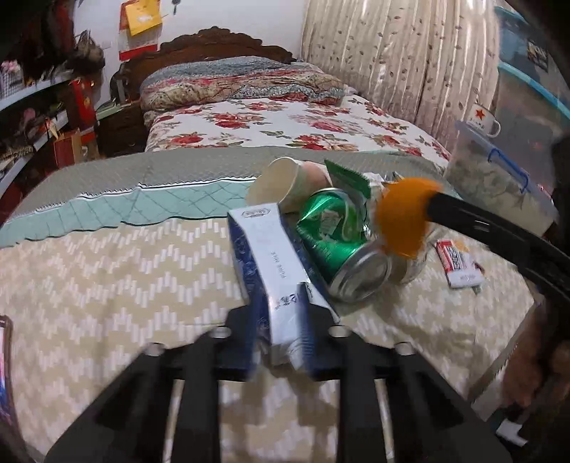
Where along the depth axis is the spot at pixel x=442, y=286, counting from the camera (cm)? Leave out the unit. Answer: 21
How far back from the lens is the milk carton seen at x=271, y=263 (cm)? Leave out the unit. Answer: 15
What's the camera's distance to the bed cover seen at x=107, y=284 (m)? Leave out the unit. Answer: 0.16
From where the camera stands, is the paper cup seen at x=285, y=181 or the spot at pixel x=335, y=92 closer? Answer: paper cup seen at x=285, y=181
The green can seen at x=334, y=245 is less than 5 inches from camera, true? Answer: no
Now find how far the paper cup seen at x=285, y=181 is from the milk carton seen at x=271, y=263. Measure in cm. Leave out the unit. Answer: 9
